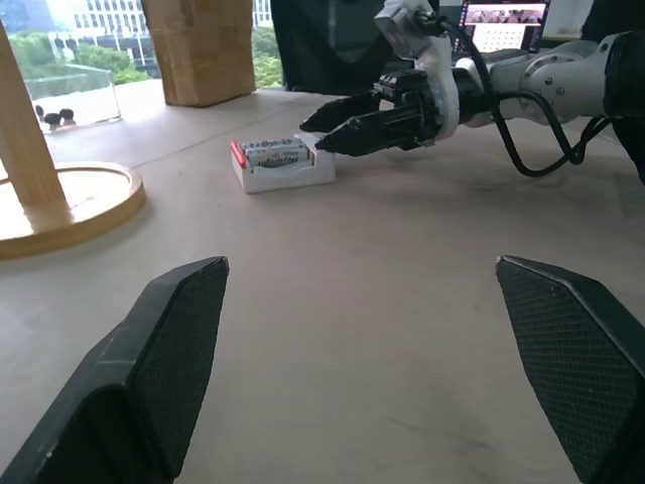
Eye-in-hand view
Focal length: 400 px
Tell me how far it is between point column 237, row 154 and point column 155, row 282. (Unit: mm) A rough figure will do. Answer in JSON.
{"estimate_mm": 255}
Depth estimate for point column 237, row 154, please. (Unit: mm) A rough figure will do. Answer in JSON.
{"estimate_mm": 319}
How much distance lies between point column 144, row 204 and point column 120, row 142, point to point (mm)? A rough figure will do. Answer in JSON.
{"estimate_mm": 195}
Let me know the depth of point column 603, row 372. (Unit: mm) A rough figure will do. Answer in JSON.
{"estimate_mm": 63}
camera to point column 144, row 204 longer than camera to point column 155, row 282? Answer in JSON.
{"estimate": true}
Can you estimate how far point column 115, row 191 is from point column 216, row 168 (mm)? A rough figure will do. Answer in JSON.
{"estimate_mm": 103}
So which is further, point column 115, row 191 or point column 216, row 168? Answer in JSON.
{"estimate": "point column 216, row 168"}
